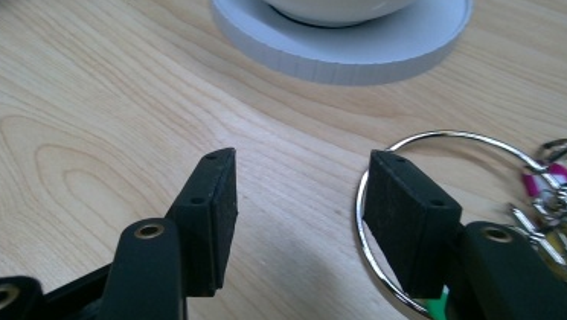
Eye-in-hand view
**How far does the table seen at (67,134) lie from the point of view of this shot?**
0.157m

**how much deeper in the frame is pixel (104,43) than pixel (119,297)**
0.142m

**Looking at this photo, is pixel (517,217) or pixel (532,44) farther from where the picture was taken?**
Pixel (532,44)

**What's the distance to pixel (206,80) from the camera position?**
0.180m

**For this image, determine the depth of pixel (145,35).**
0.198m

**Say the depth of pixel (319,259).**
0.132m

